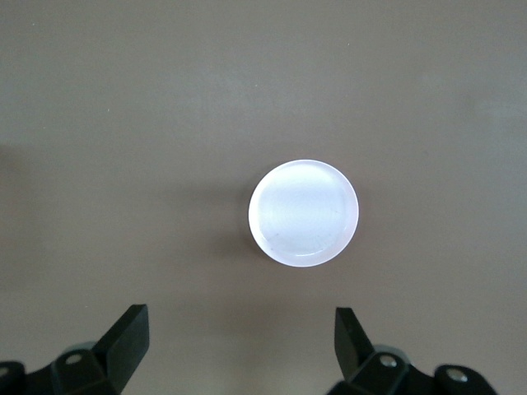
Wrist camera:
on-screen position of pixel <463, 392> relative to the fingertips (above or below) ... below
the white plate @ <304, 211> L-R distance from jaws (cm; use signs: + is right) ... 8
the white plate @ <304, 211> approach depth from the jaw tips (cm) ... 39
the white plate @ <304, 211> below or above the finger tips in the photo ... above
